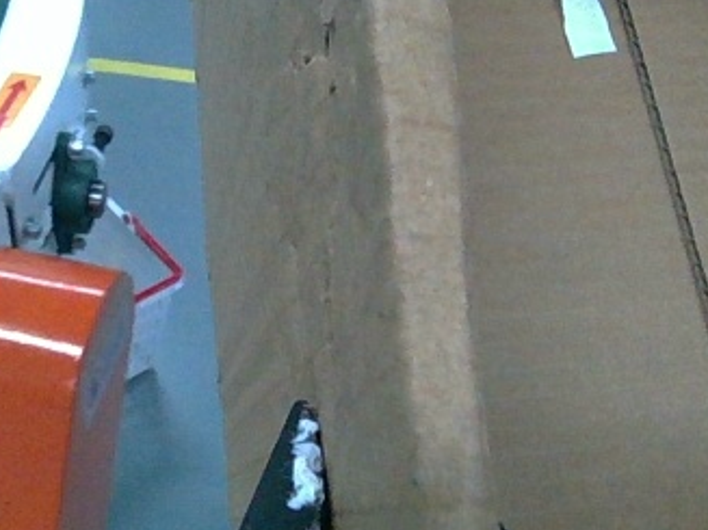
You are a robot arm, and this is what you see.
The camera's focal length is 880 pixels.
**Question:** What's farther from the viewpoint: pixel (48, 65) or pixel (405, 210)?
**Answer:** Pixel (48, 65).

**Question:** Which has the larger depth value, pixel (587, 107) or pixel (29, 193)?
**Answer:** Pixel (29, 193).

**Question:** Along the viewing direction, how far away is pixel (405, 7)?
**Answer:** ~6.6 centimeters.

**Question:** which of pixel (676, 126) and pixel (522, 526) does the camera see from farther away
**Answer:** Pixel (676, 126).

